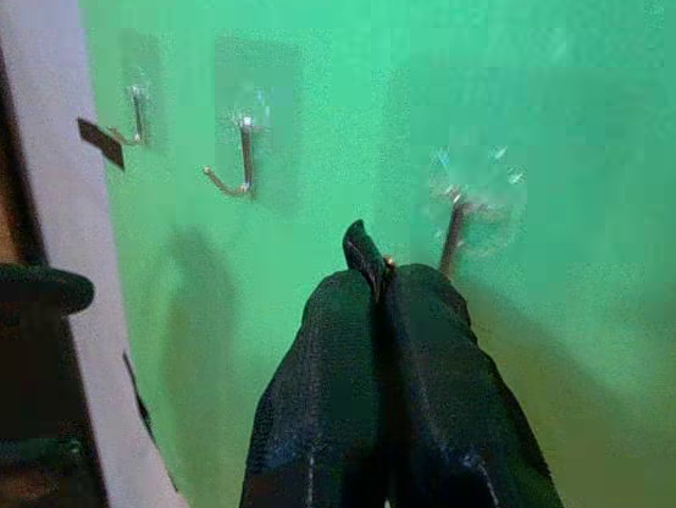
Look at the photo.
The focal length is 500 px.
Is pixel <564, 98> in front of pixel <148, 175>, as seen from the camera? Yes
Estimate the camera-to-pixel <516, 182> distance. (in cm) 9.3 cm
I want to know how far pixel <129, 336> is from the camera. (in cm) 36.9 cm
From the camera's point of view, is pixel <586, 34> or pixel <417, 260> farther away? Pixel <417, 260>
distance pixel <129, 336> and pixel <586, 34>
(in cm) 36.3 cm
